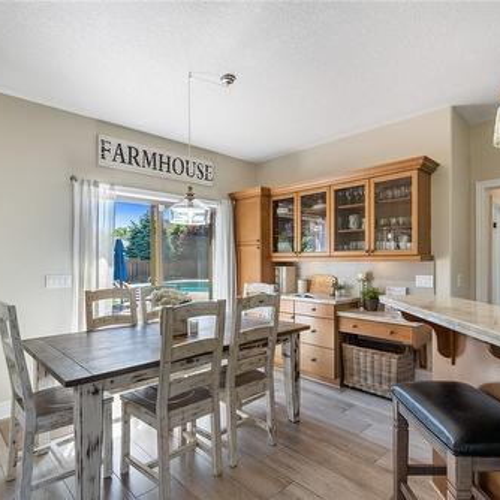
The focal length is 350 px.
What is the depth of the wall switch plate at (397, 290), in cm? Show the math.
Edge pixels: (385, 290), (408, 291)
True span ≈ 22.6 cm
Span in pixels = √((408 − 385)² + (291 − 290)²) = 23 px
Distance = focal length × true span / span in pixels = 350 × 22.6 / 23 = 343.9 cm
